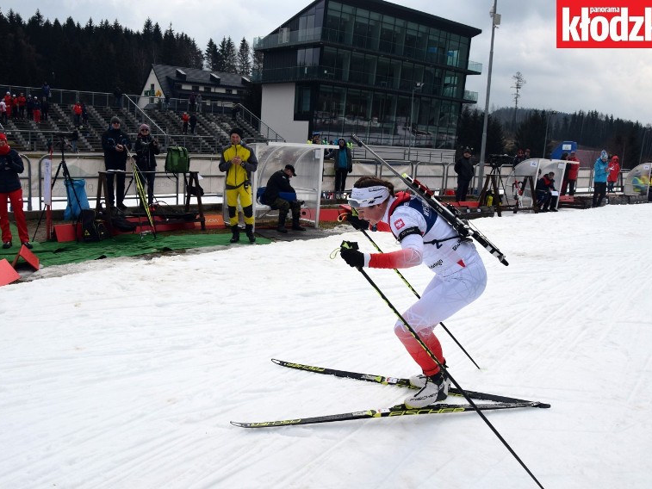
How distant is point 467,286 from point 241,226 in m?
7.99

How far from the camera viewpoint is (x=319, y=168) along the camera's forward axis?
12.4 metres

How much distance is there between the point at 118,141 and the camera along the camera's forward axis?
1085 centimetres

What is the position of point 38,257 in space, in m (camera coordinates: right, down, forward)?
(-4.60, 0.21, 8.19)

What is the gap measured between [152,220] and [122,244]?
92 cm

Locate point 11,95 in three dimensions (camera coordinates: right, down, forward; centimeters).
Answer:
(-1944, -924, 3169)

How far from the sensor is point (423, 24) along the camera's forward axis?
50.8 metres

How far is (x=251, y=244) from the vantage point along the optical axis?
1007 centimetres

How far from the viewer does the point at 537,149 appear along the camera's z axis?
2987 inches

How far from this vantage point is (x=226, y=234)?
1090 centimetres

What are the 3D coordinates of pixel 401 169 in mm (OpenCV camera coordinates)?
(2720, -2708, 18639)

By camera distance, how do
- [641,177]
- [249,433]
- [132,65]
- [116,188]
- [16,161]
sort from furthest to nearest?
[132,65]
[641,177]
[116,188]
[16,161]
[249,433]

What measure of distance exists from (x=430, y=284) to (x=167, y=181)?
38.9 ft

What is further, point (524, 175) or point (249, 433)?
point (524, 175)

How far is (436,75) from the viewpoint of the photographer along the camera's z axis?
52214 millimetres

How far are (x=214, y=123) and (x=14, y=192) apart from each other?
31.5m

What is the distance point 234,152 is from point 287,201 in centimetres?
184

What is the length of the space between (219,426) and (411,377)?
5.92 ft

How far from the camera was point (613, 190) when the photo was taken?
28.3 metres

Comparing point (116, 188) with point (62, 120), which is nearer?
point (116, 188)

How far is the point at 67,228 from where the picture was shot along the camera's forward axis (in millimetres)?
9480

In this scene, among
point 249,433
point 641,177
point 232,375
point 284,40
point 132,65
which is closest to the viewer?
point 249,433
